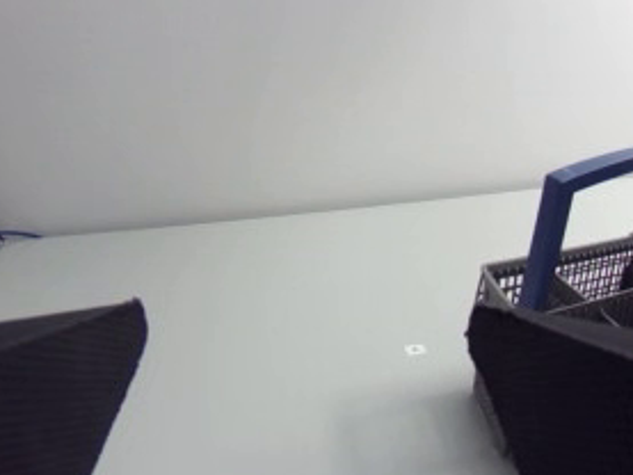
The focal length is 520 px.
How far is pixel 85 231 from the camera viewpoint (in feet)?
2.596

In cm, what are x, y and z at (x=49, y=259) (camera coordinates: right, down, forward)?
(-39.0, 3.9, 68.7)

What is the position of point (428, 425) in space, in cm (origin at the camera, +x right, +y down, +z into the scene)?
(8.6, 14.7, 37.6)

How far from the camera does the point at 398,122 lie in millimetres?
790

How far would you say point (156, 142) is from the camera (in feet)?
2.457

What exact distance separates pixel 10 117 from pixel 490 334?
81.0 centimetres

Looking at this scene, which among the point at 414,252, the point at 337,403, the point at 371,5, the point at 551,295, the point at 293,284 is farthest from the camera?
the point at 371,5

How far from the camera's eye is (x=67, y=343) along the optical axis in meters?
0.080

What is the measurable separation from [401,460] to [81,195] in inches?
25.32

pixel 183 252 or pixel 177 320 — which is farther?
pixel 183 252

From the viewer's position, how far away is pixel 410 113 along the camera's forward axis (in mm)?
786

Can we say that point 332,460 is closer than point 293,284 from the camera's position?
Yes

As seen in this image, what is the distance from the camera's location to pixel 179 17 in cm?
67.9

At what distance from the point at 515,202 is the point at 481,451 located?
21.15 inches

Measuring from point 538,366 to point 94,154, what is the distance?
772 millimetres

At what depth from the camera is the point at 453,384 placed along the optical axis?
0.417m

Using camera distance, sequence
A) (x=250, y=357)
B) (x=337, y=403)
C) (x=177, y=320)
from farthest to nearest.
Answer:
(x=177, y=320) > (x=250, y=357) > (x=337, y=403)

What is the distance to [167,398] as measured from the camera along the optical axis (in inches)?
16.49

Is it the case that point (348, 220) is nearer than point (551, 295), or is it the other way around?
point (551, 295)

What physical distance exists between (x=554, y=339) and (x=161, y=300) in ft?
1.779

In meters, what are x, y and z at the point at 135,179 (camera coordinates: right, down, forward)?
(-0.280, -0.087, 0.767)

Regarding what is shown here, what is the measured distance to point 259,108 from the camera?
0.751 m

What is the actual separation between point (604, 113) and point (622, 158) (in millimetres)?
706
